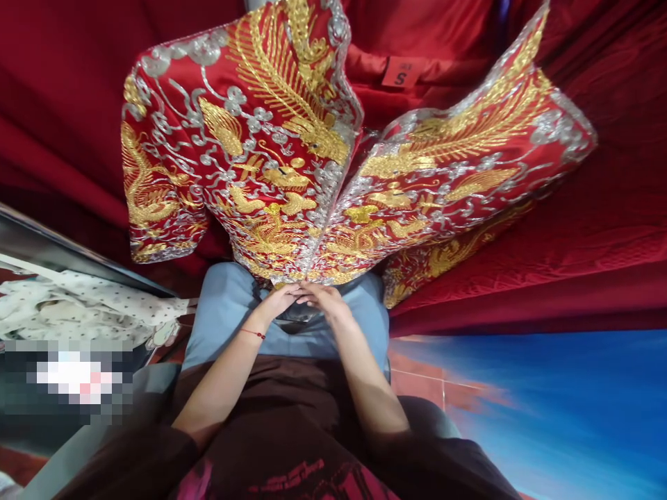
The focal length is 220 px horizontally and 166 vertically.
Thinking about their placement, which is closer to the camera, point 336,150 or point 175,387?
point 336,150

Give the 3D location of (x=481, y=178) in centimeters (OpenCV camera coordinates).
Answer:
(12.9, -8.5, 22.6)

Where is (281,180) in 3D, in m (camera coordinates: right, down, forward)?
(-0.056, -0.099, 0.228)

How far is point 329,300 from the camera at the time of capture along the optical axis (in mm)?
394

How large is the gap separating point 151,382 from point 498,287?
551mm

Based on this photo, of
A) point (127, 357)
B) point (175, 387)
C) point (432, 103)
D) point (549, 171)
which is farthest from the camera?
point (127, 357)

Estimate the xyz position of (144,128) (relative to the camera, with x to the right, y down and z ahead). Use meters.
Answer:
(-0.193, -0.166, 0.193)

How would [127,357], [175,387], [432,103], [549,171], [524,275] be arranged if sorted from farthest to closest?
[127,357]
[175,387]
[524,275]
[549,171]
[432,103]

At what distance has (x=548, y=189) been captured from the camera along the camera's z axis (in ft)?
0.901

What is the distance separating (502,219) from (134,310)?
60.4 centimetres

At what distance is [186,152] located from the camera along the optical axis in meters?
0.200

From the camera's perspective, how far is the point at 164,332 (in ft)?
1.500

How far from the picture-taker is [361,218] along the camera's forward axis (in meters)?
0.319

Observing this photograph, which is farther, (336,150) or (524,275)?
(524,275)

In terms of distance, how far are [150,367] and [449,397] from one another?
115.0 centimetres

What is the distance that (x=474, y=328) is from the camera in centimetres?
40.1

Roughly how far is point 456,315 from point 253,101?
0.435 meters

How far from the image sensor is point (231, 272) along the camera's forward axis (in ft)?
1.709

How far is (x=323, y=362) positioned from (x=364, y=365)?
11.0 centimetres

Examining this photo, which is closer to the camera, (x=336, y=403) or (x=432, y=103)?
(x=432, y=103)

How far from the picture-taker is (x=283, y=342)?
1.416ft

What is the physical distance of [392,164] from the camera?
0.202 m

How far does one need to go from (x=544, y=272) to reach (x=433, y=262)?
0.590 ft
